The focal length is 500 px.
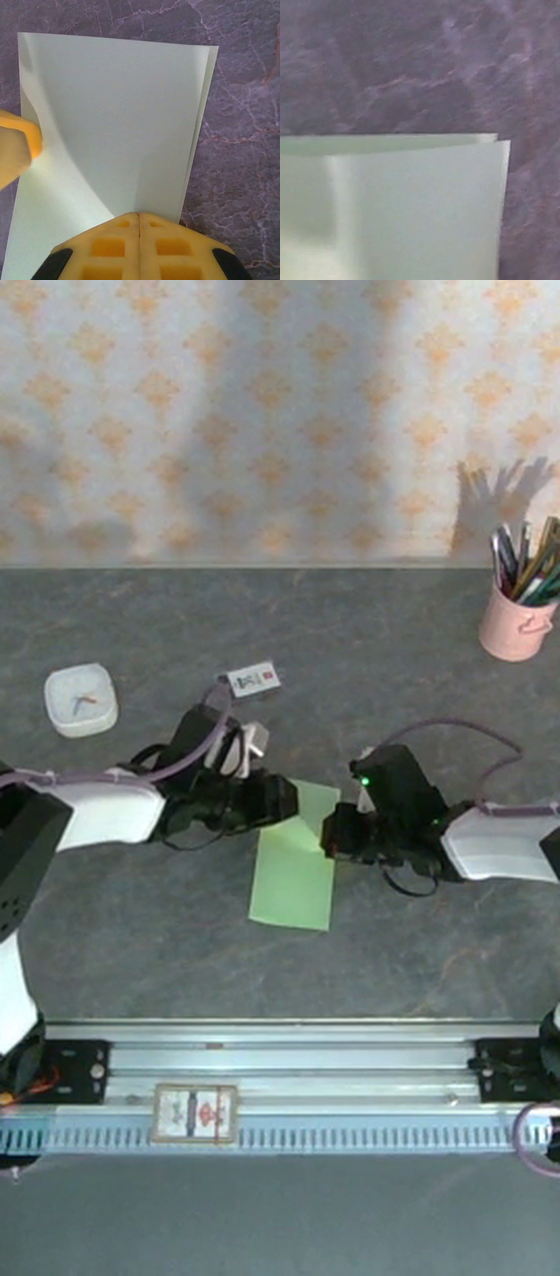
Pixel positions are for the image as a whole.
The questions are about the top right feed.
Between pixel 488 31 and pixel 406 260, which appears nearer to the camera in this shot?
pixel 406 260

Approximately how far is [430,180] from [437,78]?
2.7 cm

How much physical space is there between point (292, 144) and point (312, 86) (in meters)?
0.013

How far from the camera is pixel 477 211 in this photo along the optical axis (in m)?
0.138

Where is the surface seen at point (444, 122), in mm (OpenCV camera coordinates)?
(6, -4, 132)

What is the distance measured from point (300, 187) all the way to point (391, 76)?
1.48 inches

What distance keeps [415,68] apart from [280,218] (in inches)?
2.06

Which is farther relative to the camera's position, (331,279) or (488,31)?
(488,31)

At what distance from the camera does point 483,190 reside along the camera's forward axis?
0.139 metres

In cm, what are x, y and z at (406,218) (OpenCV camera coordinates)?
(-0.3, 1.8, 11.6)

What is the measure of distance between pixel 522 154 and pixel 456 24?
0.151 feet

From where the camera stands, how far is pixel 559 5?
0.564 feet

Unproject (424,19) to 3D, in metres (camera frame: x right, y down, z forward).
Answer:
(0.001, -0.029, 0.128)

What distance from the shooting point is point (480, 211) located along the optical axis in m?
0.138

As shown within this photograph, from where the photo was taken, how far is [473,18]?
0.463 ft

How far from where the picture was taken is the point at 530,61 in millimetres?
160

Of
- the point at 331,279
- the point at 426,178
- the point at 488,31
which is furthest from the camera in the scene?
the point at 488,31

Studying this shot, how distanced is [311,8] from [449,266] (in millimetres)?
70

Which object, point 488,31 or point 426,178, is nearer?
point 426,178

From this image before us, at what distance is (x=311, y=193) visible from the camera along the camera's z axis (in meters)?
0.097

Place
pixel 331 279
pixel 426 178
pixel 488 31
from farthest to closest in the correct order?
pixel 488 31, pixel 426 178, pixel 331 279

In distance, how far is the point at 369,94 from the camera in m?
0.115

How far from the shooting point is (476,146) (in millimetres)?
137
